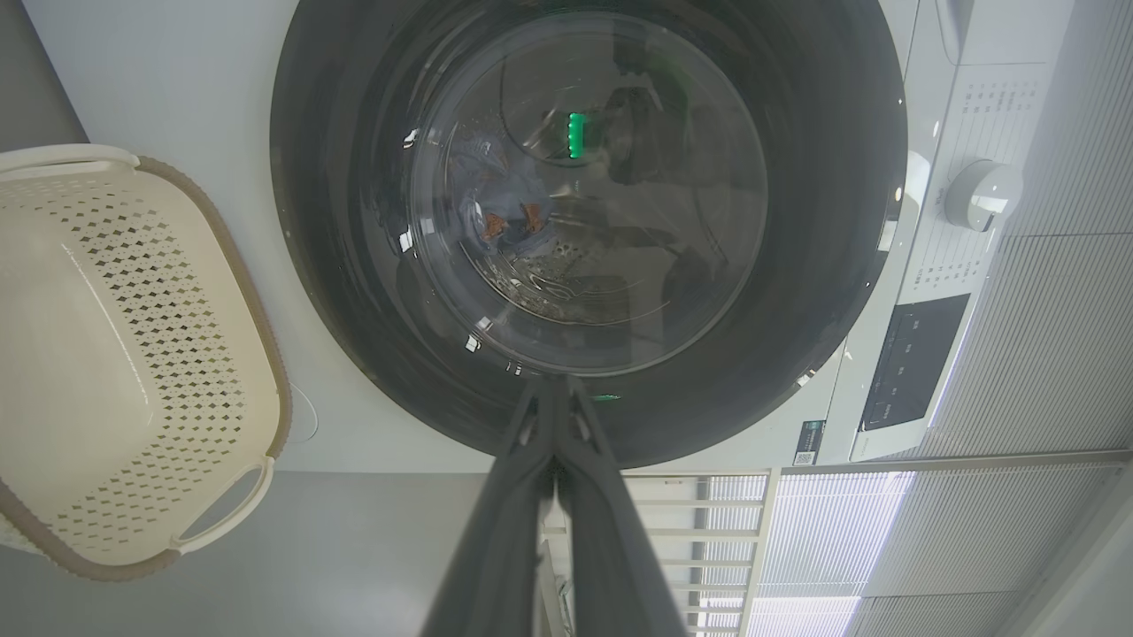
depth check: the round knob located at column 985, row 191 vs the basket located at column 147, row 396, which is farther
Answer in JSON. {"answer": "basket"}
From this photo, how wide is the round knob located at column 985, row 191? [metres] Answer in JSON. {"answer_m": 0.053}
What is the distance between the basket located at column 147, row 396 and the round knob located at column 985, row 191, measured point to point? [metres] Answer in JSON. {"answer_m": 0.803}
